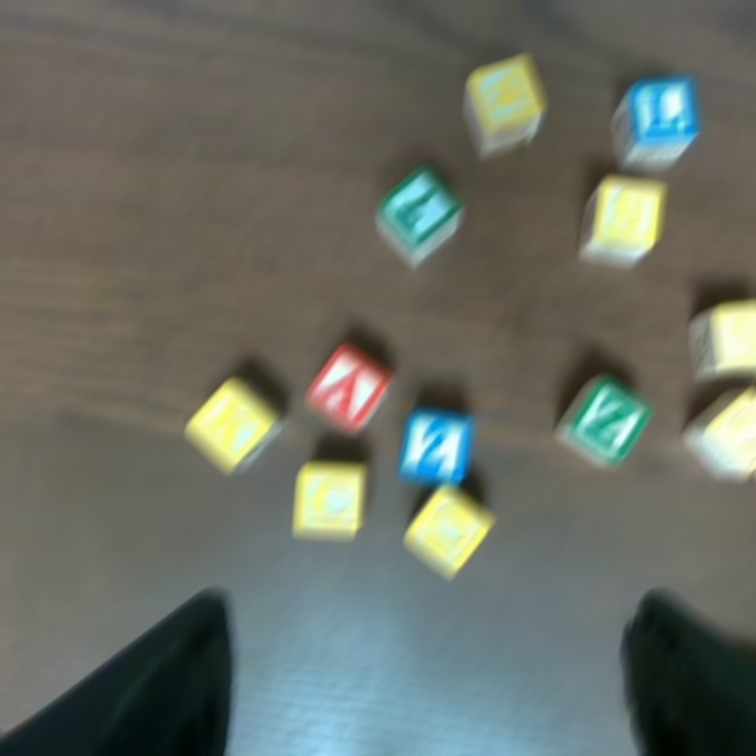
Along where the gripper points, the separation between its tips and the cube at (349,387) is 224 mm.
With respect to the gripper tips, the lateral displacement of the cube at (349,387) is 35 mm to the left.
